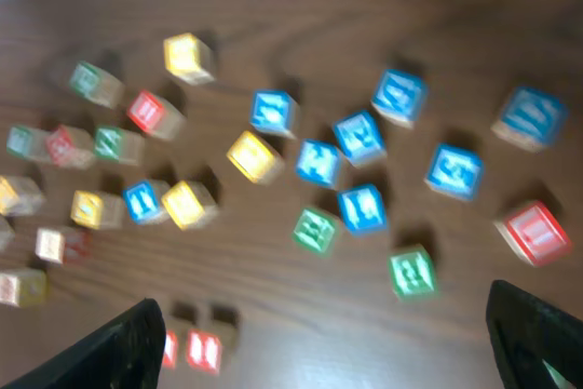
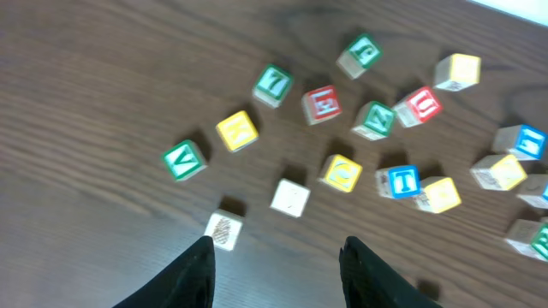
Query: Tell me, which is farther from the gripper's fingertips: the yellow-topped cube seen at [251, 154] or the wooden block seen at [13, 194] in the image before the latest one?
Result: wooden block
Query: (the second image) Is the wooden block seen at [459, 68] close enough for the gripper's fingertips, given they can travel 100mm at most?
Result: nope
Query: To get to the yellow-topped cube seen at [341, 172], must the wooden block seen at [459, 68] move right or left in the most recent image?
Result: left
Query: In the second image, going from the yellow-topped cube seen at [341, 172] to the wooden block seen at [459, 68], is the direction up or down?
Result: up
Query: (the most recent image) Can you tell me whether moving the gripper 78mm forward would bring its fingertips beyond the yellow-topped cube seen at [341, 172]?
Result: nope
